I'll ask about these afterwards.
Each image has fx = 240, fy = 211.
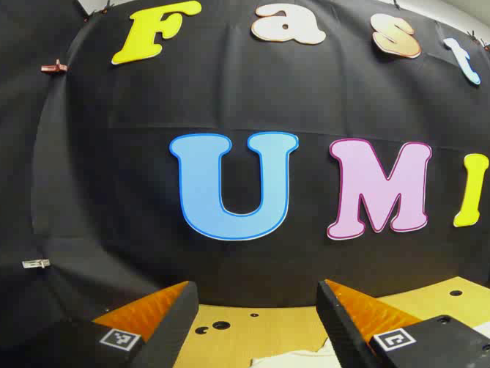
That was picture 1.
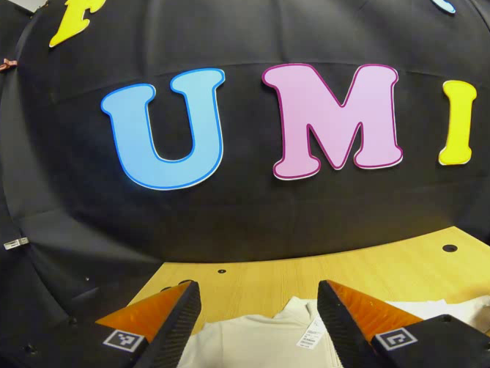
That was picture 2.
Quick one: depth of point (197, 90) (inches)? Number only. 19.7
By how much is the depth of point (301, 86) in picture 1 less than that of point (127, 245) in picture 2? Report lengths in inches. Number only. 4.5
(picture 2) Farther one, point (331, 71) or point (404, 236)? point (404, 236)
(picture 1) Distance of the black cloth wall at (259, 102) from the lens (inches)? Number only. 23.2
